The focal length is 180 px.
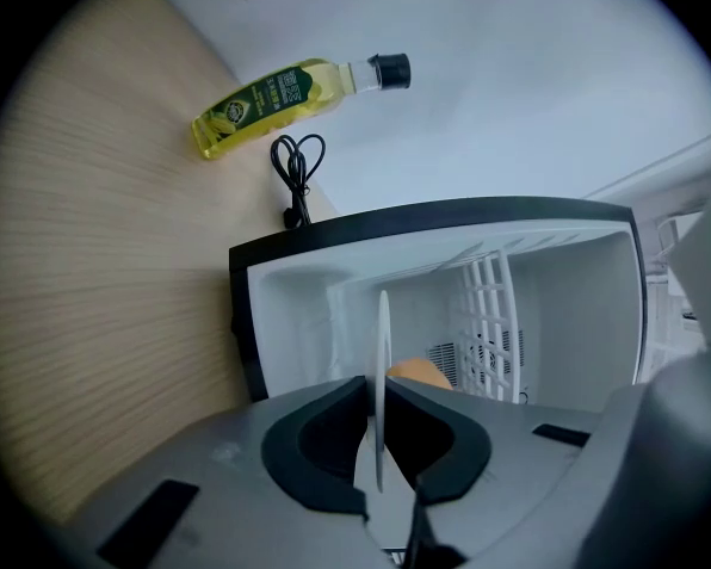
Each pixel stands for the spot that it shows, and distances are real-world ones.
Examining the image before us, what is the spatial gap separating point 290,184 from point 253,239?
0.120 m

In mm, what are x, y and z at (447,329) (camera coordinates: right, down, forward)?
(158, 78, 280)

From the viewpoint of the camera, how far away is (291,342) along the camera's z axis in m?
0.155

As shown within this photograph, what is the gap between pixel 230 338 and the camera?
0.469 ft

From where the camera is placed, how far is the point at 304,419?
0.058m

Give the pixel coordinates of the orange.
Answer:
(416, 372)

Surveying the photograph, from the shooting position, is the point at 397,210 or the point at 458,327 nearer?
the point at 397,210

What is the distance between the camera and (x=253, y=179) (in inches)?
7.87

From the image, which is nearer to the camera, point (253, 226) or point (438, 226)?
point (438, 226)

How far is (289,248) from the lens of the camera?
12.4 cm

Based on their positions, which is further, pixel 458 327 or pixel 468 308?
pixel 458 327

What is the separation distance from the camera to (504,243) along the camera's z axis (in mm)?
120

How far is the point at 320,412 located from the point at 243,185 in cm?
23.9

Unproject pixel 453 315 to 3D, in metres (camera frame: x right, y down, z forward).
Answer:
(0.167, 0.053, 0.278)

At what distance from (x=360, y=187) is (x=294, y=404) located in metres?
0.580

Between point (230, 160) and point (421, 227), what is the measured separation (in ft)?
0.715

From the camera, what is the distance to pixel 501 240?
0.375 feet

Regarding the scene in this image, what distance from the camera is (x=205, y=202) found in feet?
0.428

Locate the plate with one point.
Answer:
(382,342)
